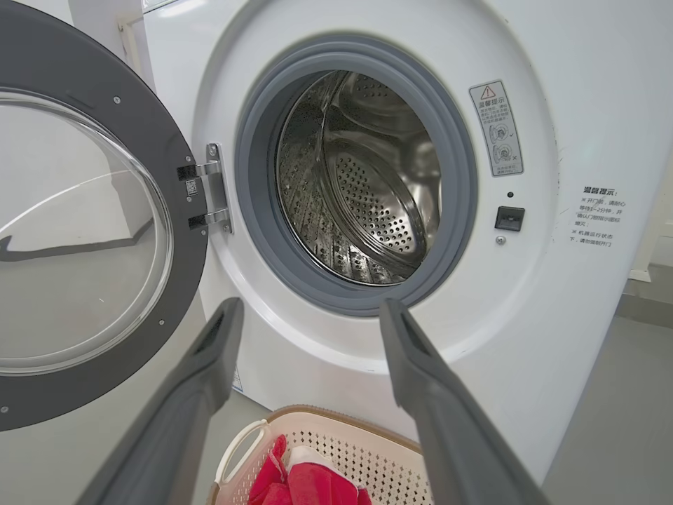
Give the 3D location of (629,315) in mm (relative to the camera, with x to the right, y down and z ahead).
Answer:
(818, 177, 1015)

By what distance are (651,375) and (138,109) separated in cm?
114.5

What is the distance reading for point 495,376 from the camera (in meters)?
0.384

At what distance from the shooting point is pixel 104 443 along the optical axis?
0.603 m

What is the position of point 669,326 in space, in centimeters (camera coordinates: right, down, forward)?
(90.1, 20.1, 97.5)

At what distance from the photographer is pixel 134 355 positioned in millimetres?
466

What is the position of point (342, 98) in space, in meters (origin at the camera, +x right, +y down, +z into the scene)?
(0.009, -0.331, 0.774)

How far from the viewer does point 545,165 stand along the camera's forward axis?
0.313m

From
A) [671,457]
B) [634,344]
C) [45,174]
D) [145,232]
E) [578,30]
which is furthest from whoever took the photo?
[634,344]

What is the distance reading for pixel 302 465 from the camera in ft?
1.556

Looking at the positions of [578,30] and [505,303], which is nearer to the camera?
[578,30]

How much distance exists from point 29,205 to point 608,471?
3.101 feet

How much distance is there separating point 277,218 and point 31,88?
0.351 metres

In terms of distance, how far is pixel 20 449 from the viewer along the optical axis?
58.0 centimetres

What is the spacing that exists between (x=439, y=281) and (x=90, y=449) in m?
0.725

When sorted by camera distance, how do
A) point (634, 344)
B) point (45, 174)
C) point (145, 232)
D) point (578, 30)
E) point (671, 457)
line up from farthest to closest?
point (634, 344) > point (671, 457) > point (145, 232) > point (45, 174) > point (578, 30)

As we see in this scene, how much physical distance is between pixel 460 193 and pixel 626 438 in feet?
2.160

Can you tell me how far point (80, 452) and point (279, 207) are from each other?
0.614m

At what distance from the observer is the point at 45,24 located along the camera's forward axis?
1.096 feet

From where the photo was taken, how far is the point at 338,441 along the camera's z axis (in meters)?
0.526

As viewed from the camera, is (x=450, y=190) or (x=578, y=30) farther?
(x=450, y=190)

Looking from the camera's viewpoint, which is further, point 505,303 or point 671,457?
point 671,457

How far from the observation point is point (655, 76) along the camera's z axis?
252mm
